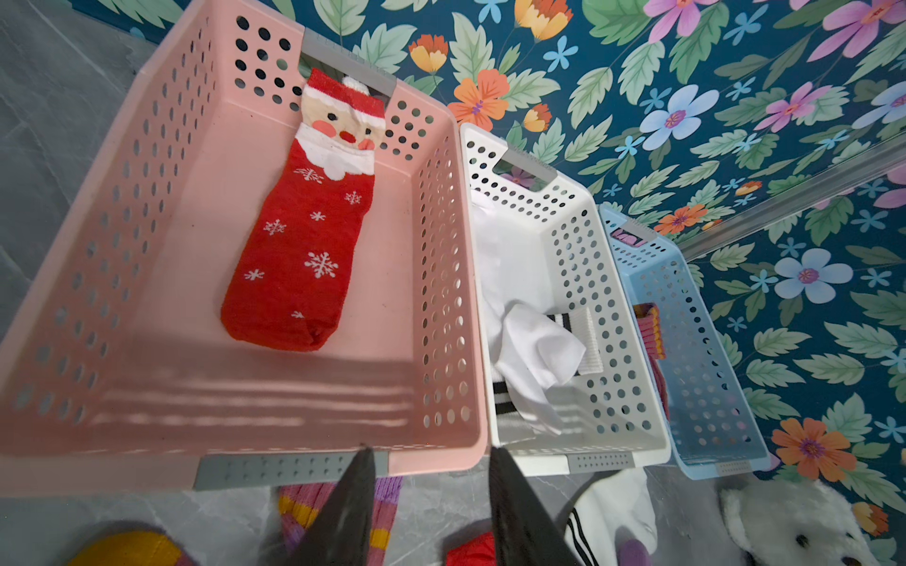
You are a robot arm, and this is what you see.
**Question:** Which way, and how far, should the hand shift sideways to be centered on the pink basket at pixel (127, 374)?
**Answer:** left 17.7 cm

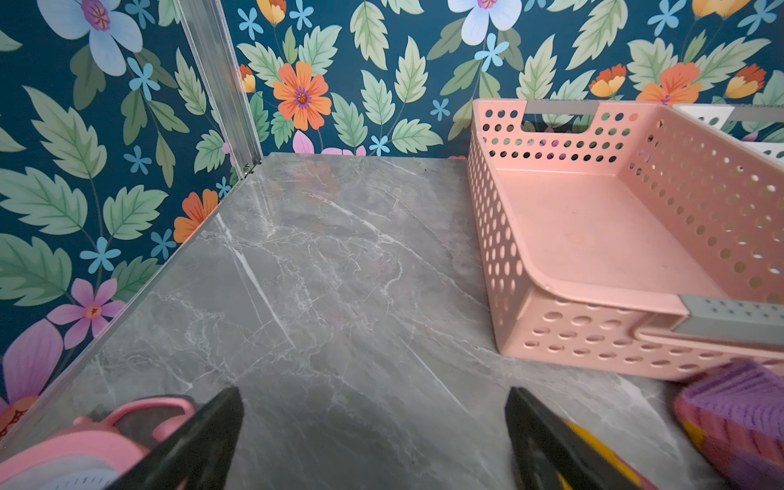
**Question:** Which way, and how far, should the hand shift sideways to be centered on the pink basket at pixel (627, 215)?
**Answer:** right 27.3 cm

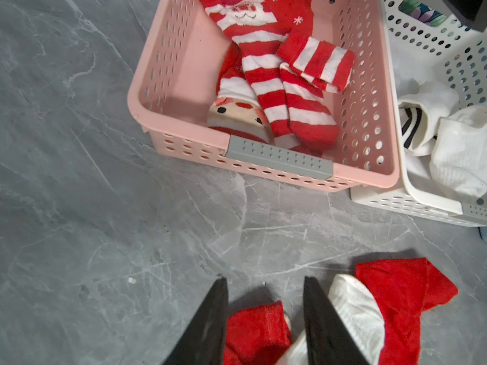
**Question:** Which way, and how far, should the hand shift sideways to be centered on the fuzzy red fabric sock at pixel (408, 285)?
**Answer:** right 14.3 cm

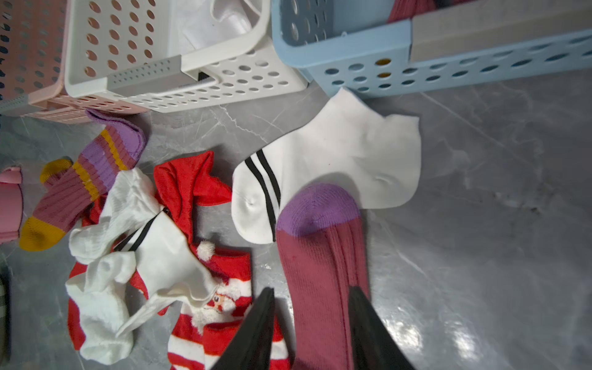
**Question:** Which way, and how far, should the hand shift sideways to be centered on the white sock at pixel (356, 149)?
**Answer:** right 4.0 cm

